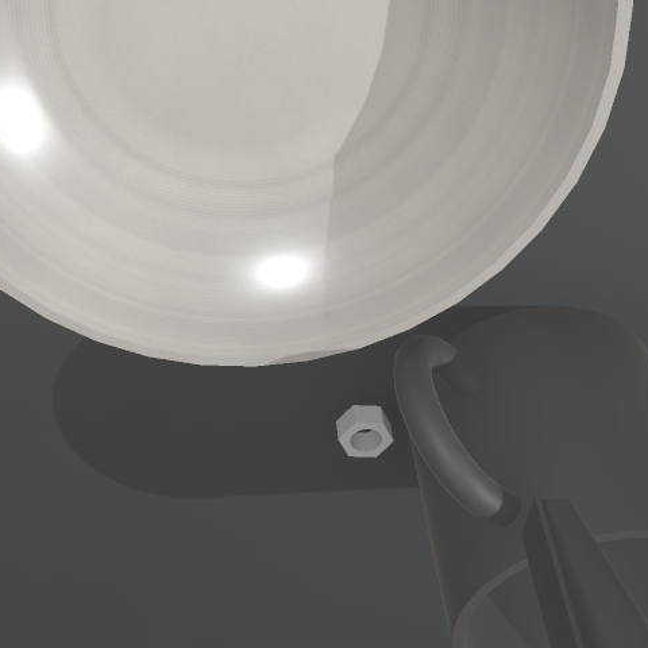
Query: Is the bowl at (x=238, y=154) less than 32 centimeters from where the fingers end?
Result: yes
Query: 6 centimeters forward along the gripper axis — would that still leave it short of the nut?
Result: yes
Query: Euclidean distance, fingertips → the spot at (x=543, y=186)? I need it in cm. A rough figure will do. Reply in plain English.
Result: I'd put it at 13 centimeters.
